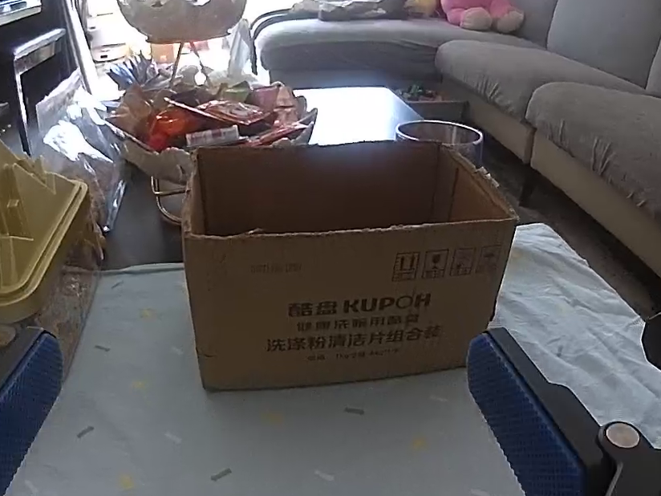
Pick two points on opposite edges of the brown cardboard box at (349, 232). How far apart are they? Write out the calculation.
Physical span: about 20.3 cm
Edges: (347, 145), (354, 380)
Span in the image = sqrt((354 - 347)^2 + (380 - 145)^2) = 235 px
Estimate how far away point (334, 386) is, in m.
0.38
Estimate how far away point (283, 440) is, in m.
0.33
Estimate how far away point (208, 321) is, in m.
0.33
